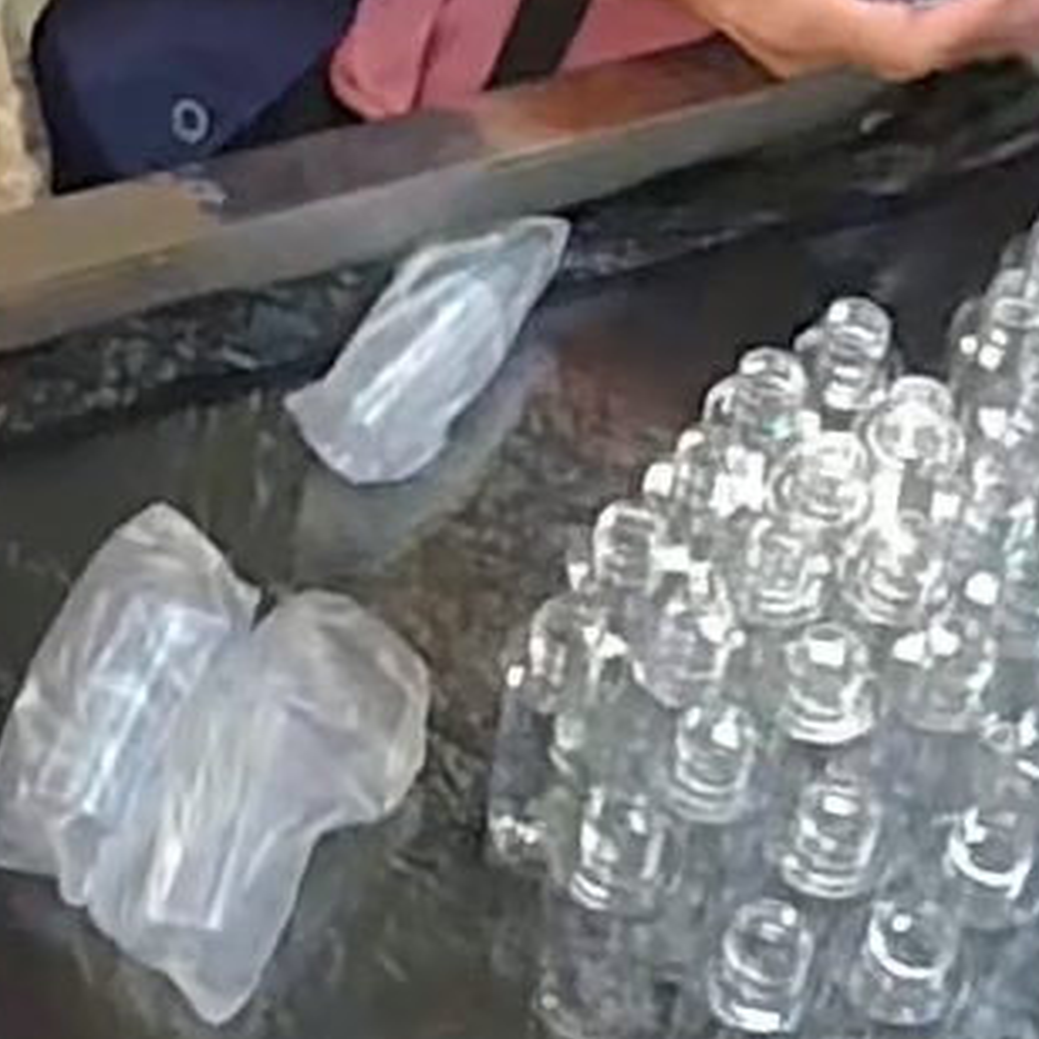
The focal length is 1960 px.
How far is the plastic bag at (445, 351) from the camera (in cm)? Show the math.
Edge pixels: (551, 215), (331, 472)
Actual span ≈ 11.1 cm
Span in pixels = √((551 − 331)² + (472 − 215)²) = 338 px
Distance = focal length × actual span / span in pixels = 1960 × 11.1 / 338 = 64.4 cm
